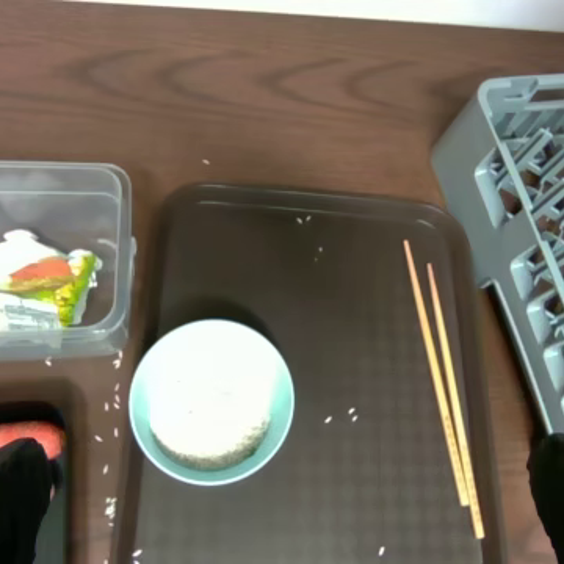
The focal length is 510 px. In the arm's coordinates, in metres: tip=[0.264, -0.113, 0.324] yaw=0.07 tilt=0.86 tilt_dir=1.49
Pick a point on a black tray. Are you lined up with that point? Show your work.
Black tray: at (279, 259)
Where the gripper would land if lowered vertically: (220, 484)
Gap right in the picture: about 0.044 m
Gap up in the picture: about 0.195 m
Picture right, in the arm's axes = (cos(yaw), sin(yaw)) = (cos(0.07), sin(0.07)) = (0.998, 0.070)
Picture up, in the arm's axes = (-sin(yaw), cos(yaw)) = (-0.070, 0.998)
Move = gap right * picture right + gap up * picture up = 0.044 * (0.998, 0.070) + 0.195 * (-0.070, 0.998) = (0.030, 0.198) m
New position = tip + move = (0.264, -0.113) + (0.030, 0.198) = (0.294, 0.085) m
Distance to move = sqrt(0.030^2 + 0.198^2) = 0.200 m
Lined up (within 0.02 m)? 0.200 >= 0.02, so no
